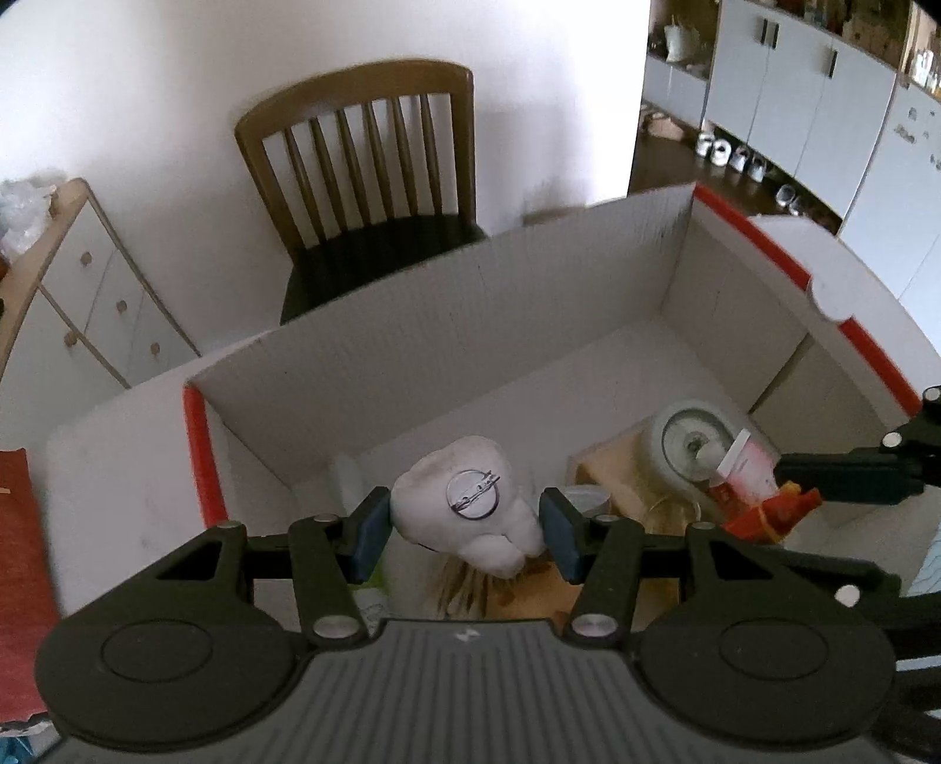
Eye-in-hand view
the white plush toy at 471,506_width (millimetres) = 40
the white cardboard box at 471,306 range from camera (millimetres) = 201
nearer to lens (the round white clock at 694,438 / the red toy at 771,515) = red toy
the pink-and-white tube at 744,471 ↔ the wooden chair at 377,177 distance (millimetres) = 894
